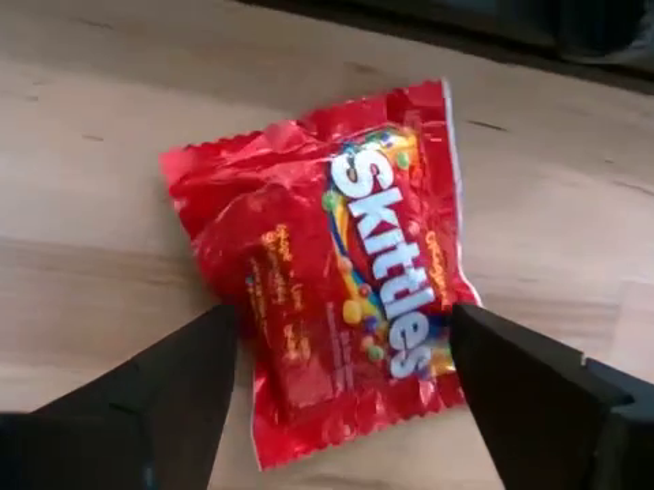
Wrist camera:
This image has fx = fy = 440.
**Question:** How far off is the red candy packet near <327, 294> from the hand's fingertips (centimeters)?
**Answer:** 1.1

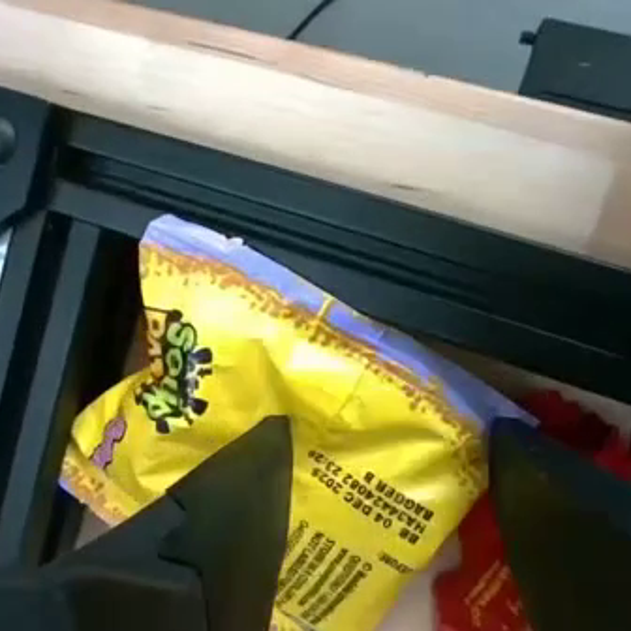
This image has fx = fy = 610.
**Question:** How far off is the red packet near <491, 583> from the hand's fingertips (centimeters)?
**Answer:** 2.9

